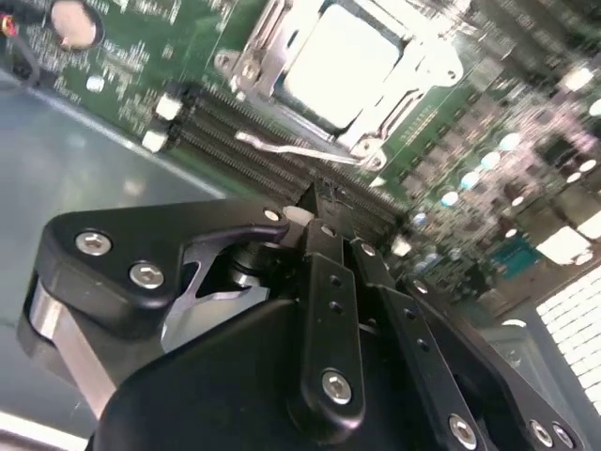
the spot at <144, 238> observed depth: 7.7 cm
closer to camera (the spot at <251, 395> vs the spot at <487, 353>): The spot at <251, 395>
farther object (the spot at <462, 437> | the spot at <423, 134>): The spot at <423, 134>
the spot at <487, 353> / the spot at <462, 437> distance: 4.2 cm
